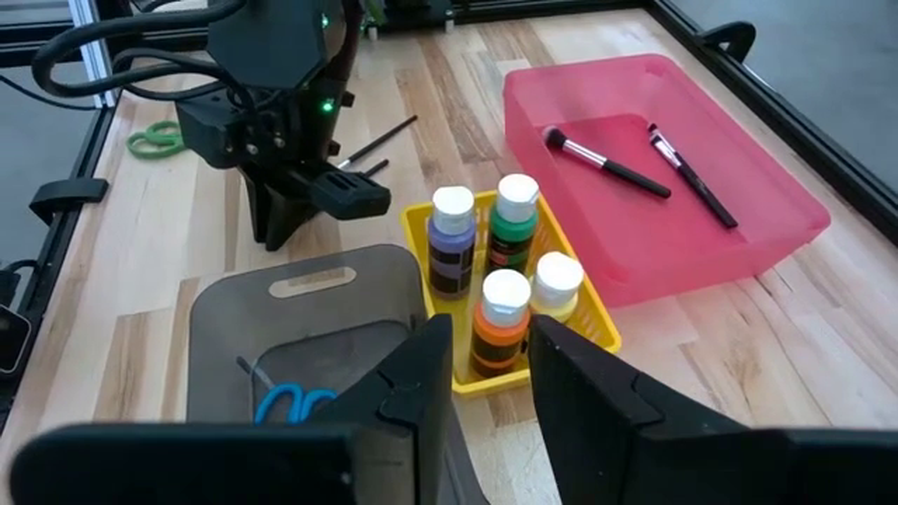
Question: Which way should the end effector shift to line up with the red tray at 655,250, left or right?
Options: left | right
Answer: right

Question: what's the side-to-side gap from the fingers to the handle at 637,180
Options: left: 0.173 meters | right: 0.173 meters
Answer: right: 0.173 meters

Question: How much lateral travel brings the tool tip in line with the white cap at 507,286?
Options: right: 0.021 meters | left: 0.021 meters
Answer: right: 0.021 meters

Question: How far ahead of the fingertips is the handle at 637,180, measured along the gripper's pointing direction?
Options: 0.347 meters | 1.064 meters | 0.608 meters
Answer: 0.347 meters

Question: how much further forward from fingertips to the red tray
Options: 0.287 meters | 0.494 meters
Answer: 0.287 meters

Question: Would moving the gripper 0.3 meters in its pointing direction leave it still before the white cap at 507,286?
Options: Yes | No
Answer: No

